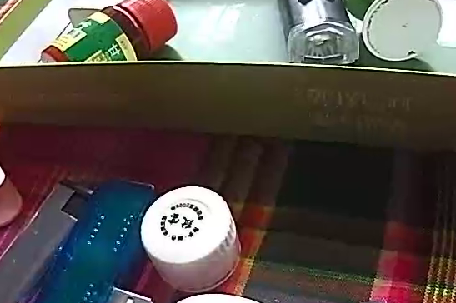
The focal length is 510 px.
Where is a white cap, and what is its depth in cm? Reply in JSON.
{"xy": [192, 244], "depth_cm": 14.2}
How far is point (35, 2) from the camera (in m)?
0.239
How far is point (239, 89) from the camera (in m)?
0.170
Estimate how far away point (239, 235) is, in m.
0.163
